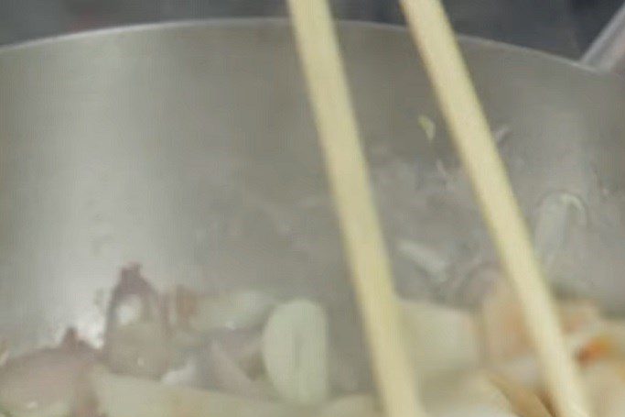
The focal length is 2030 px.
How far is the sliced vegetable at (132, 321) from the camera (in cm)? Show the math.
Edges: (137, 265), (136, 376)
True span ≈ 3.3 cm
Span in pixels = √((137 - 136)² + (376 - 265)²) = 111 px
Distance from the camera = focal length · true span / span in pixels = 2030 · 3.3 / 111 = 60.4 cm
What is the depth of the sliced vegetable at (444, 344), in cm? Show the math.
Edges: (405, 299), (425, 379)
True span ≈ 2.3 cm
Span in pixels = √((425 - 405)² + (379 - 299)²) = 82 px
Distance from the camera = focal length · true span / span in pixels = 2030 · 2.3 / 82 = 56.9 cm
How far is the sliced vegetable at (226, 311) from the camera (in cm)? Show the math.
Edges: (189, 316), (273, 305)
True span ≈ 2.6 cm
Span in pixels = √((273 - 189)² + (316 - 305)²) = 85 px
Distance from the camera = focal length · true span / span in pixels = 2030 · 2.6 / 85 = 62.1 cm
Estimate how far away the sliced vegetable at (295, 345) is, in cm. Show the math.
Edges: (295, 299), (297, 403)
True span ≈ 3.0 cm
Span in pixels = √((297 - 295)² + (403 - 299)²) = 104 px
Distance from the camera = focal length · true span / span in pixels = 2030 · 3.0 / 104 = 58.6 cm
